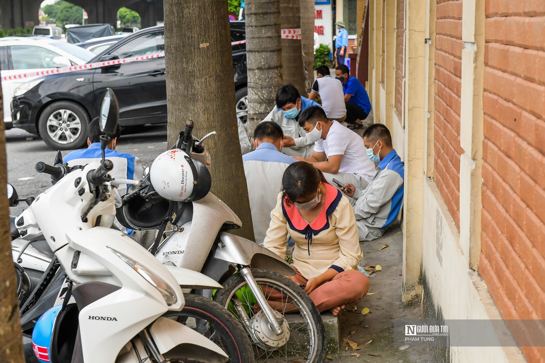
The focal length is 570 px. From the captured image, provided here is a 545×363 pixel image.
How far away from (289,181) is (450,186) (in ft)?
3.01

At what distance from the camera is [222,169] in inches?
164

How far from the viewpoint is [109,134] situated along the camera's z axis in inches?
95.6

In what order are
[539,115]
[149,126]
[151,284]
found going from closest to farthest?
[539,115] → [151,284] → [149,126]

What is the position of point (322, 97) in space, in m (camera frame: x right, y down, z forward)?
(0.83, -1.40, 9.41)

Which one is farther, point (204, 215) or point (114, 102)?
point (204, 215)

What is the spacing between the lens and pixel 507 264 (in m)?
1.93

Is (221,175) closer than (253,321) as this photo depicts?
No

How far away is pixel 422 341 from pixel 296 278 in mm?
880

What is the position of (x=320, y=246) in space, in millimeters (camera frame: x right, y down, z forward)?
(318, 430, 3721)

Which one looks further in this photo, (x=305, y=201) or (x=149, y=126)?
(x=149, y=126)

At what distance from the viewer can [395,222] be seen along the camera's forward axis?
5645 millimetres

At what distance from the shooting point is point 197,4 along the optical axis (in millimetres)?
3898

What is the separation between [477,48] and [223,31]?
2216mm

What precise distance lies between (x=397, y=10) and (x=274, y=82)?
214 cm

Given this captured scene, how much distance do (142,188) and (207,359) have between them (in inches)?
42.5

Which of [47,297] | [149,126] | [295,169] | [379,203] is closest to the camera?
[47,297]

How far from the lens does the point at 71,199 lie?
2406 mm

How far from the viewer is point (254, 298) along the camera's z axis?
329 centimetres

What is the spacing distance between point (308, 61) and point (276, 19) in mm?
7872

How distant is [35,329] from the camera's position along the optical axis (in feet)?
8.49

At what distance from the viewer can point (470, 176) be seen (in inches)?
91.0

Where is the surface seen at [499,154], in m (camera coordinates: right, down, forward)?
(0.81, -0.09, 2.01)
